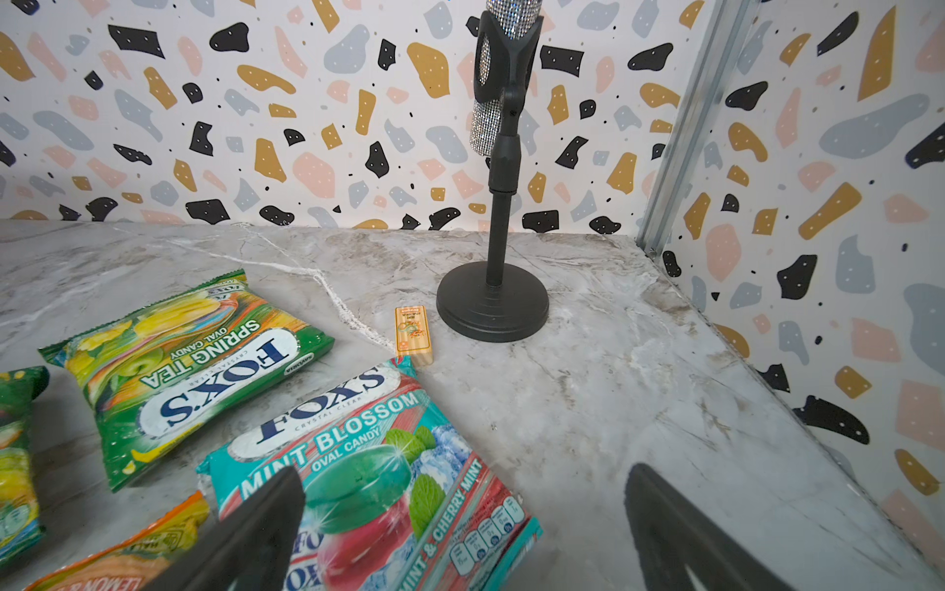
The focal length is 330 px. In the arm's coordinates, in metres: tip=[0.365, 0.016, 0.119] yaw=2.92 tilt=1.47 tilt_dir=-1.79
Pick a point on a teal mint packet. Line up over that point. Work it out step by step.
Teal mint packet: at (389, 456)
Where the gripper would land: below the picture
Error right in the picture: about -0.037 m
Error up in the picture: about 0.053 m
Picture right, in the arm's axes = (cos(yaw), sin(yaw)) = (cos(2.92), sin(2.92)) = (-0.976, 0.220)
Picture up, in the arm's axes = (-sin(yaw), cos(yaw)) = (-0.220, -0.976)
Move = error right * picture right + error up * picture up = -0.037 * (-0.976, 0.220) + 0.053 * (-0.220, -0.976) = (0.024, -0.060) m
Target = tip + move = (0.365, 0.016) + (0.024, -0.060) = (0.389, -0.044) m
Length of the move = sqrt(0.024^2 + (-0.060)^2) = 0.065 m
Lined up before the move (within 0.02 m)? 0.065 >= 0.02, so no
